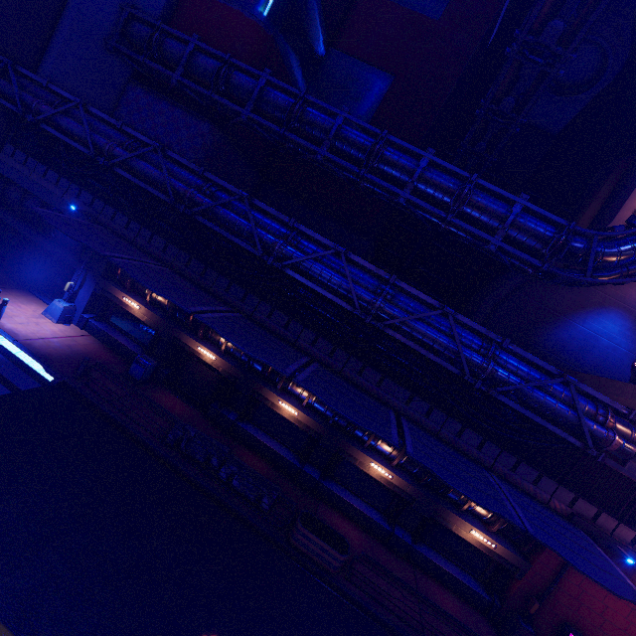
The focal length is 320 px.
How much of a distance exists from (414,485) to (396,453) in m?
1.58

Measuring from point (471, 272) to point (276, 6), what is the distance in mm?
27047

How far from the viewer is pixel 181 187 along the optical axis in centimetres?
1488

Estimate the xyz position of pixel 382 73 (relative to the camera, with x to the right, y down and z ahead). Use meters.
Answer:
(5.29, -20.21, 26.23)

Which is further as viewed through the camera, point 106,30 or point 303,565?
point 106,30

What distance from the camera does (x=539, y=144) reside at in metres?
37.0

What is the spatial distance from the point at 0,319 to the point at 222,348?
9904mm

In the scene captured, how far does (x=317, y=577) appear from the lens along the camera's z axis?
37.2 ft

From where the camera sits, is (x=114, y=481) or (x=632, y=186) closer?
(x=114, y=481)

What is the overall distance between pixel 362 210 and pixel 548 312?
610 inches

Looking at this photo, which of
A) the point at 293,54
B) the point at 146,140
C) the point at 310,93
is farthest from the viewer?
the point at 310,93

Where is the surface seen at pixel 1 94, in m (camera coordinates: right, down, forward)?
(-17.99, -12.68, 18.08)

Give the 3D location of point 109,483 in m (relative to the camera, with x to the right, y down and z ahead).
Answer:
(-6.80, 5.41, 10.39)

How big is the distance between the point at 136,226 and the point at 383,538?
19.9m

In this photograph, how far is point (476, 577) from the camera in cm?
1459

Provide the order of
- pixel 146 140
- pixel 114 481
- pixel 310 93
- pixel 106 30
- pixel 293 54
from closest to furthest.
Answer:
pixel 114 481
pixel 146 140
pixel 106 30
pixel 293 54
pixel 310 93

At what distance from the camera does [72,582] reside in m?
7.57

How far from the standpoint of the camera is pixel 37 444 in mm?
10266

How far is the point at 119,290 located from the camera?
17000 mm

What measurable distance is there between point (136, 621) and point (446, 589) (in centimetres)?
1296

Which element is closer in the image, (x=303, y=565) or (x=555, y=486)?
(x=303, y=565)

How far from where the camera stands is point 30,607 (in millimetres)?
6820

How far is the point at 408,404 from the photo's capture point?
14516 mm
